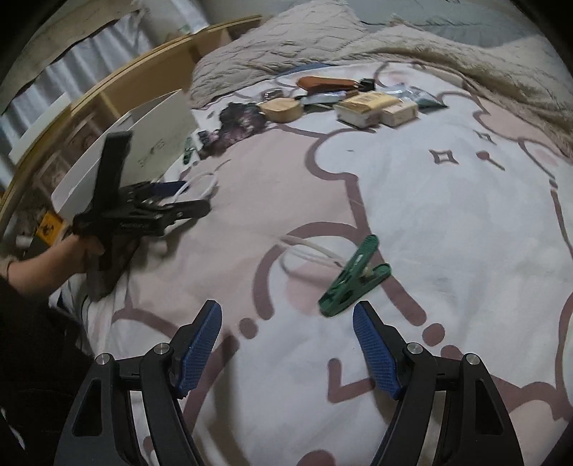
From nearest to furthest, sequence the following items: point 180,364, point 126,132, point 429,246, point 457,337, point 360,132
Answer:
1. point 180,364
2. point 457,337
3. point 429,246
4. point 126,132
5. point 360,132

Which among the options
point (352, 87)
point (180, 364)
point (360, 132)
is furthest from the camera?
point (352, 87)

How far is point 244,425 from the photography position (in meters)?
0.092

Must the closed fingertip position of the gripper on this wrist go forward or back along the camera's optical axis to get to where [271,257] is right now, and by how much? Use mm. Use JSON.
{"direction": "forward", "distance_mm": 29}

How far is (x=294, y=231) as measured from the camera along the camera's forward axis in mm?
167

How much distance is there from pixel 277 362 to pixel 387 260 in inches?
3.55

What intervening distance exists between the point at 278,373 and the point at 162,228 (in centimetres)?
15.7

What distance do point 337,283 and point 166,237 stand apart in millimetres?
192

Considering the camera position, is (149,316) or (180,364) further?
(149,316)

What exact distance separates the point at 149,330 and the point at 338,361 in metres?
0.148

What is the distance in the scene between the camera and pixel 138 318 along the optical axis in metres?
0.160

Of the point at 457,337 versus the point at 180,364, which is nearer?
the point at 180,364

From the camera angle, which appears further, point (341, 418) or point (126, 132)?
point (126, 132)

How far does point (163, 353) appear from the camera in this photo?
0.224 ft

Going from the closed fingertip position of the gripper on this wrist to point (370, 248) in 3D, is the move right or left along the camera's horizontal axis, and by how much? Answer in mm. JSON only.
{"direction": "right", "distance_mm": 45}

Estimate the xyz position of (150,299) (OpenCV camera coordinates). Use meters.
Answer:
(-0.125, 0.048, 0.169)

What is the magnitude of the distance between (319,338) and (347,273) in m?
0.039

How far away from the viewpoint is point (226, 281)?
15.6cm

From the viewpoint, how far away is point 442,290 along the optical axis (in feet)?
0.350

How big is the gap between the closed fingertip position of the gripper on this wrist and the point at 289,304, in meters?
0.003

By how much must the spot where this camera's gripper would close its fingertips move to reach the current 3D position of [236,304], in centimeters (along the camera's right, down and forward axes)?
(-3.5, 0.1, 1.2)

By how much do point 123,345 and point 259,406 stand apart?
14.7 centimetres

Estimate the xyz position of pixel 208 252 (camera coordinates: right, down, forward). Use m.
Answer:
(-0.068, 0.005, 0.181)

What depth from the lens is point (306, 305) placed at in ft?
0.424

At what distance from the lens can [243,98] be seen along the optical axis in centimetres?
46.0

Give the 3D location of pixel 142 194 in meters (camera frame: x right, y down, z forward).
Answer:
(-0.193, -0.070, 0.241)

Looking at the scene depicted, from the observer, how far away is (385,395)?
8.5 centimetres
